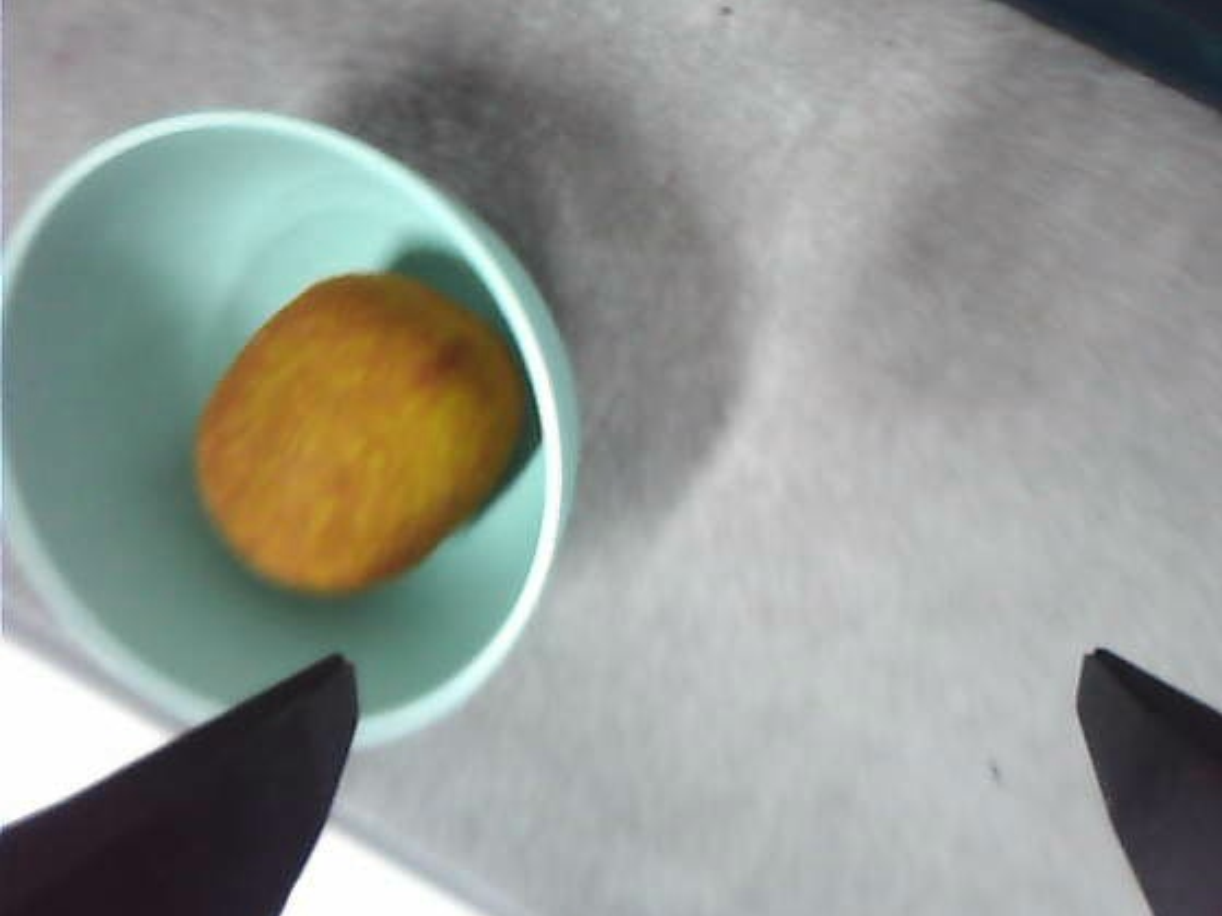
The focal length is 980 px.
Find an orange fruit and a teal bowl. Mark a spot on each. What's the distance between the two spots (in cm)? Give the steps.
Orange fruit: pixel (355, 429), depth ≈ 19.4 cm
Teal bowl: pixel (132, 213), depth ≈ 19.3 cm
Offset in the image plane ≈ 6.0 cm
Depth offset = 19.4 − 19.3 = 0.1 cm
Distance = √(offset in the image plane² + depth offset²) = √(6.0² + 0.1²) = 6.0 cm
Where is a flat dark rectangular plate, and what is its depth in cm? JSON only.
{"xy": [1192, 1], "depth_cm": 18.9}
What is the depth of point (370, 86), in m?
0.226
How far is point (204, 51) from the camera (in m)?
0.231
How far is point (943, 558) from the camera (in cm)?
22.4
